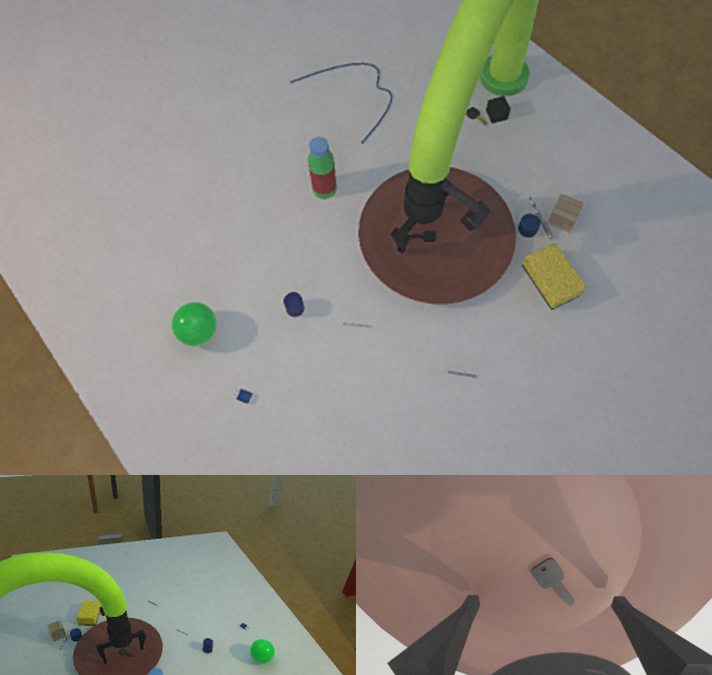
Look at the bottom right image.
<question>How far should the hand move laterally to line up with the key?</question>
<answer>0.004 m to the right</answer>
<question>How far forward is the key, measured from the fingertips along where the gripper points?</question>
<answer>0.006 m</answer>
